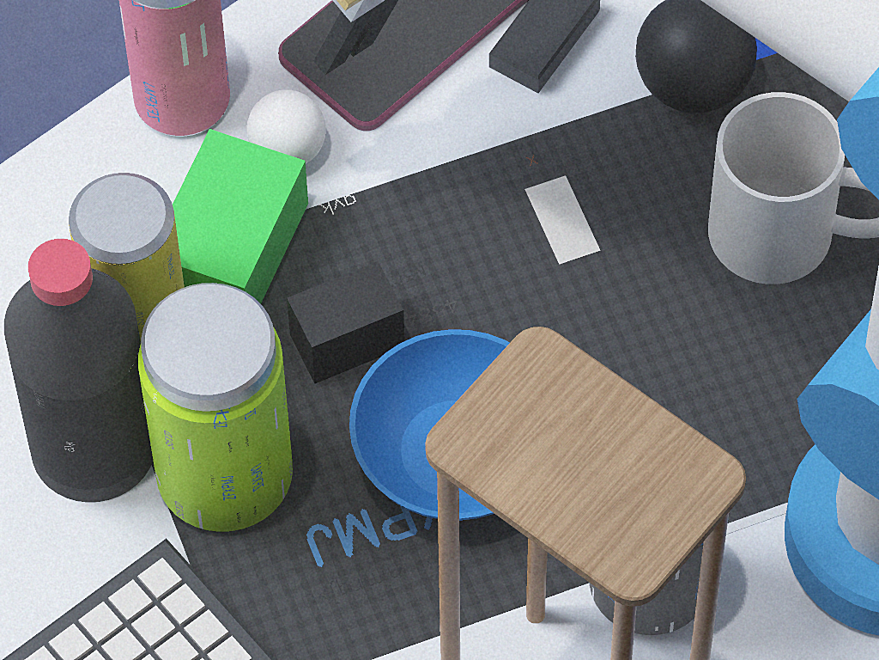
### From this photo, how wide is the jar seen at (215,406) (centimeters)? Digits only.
7

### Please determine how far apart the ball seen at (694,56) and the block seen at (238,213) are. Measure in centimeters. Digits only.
26

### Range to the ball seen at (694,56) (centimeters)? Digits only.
206

